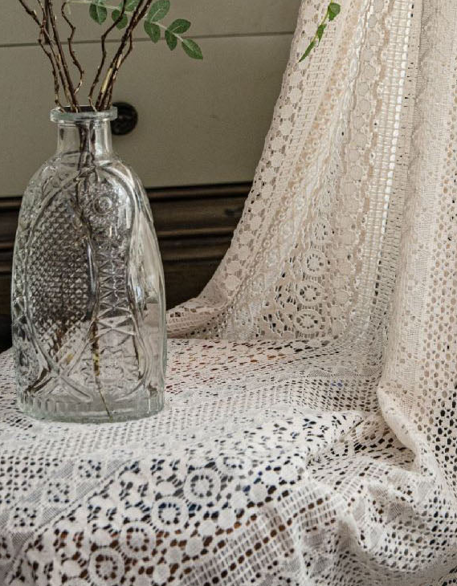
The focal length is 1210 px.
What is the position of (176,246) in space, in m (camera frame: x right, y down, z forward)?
(-0.06, -0.05, 1.40)

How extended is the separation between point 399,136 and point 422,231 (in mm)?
137

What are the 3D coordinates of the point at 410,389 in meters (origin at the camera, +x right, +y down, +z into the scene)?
(0.16, 0.08, 1.07)

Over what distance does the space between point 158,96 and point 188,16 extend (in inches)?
3.8

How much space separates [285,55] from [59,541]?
73cm

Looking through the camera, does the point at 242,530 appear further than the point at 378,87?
No

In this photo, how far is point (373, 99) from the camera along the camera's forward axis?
116 centimetres

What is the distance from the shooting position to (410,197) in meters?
1.09

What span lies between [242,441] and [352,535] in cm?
11

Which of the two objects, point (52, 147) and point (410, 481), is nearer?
point (410, 481)

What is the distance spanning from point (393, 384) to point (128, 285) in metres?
0.26

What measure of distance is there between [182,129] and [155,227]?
0.12 m

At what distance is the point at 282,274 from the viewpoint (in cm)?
124

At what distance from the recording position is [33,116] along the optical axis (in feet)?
4.49

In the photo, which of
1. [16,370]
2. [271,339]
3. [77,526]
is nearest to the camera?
[77,526]

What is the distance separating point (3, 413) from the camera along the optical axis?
1.03 metres

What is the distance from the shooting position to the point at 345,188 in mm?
1198

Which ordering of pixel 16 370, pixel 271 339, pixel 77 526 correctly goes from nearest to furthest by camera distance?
pixel 77 526 → pixel 16 370 → pixel 271 339

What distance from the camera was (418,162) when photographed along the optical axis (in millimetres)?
1071

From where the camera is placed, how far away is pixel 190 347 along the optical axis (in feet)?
3.95

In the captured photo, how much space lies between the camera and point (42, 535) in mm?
876

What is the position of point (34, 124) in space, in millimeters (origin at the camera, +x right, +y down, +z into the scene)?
(-219, -190, 1370)

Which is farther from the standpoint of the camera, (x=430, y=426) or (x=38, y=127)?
(x=38, y=127)
